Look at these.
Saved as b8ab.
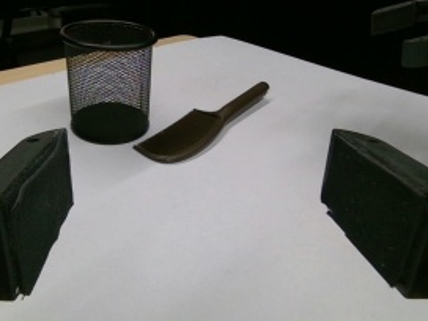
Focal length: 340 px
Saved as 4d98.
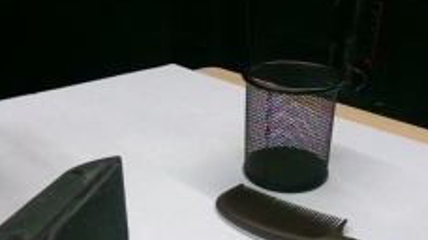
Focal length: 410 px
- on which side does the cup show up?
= right
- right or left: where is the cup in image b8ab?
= left
